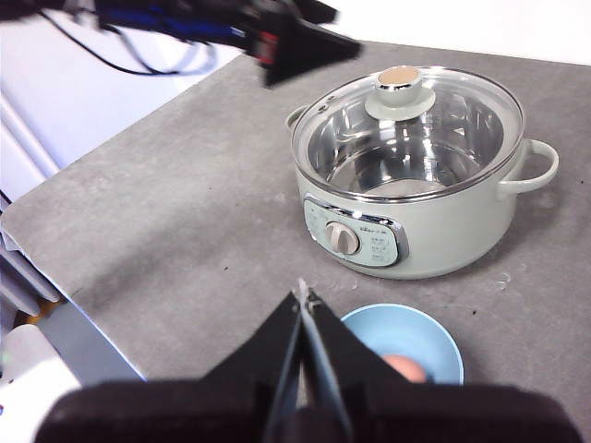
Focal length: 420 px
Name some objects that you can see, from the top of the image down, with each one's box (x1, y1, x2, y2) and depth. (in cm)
white electric cooking pot: [286, 66, 559, 279]; 54.8 cm
glass pot lid: [292, 66, 524, 202]; 52.7 cm
light blue bowl: [342, 304, 464, 385]; 40.2 cm

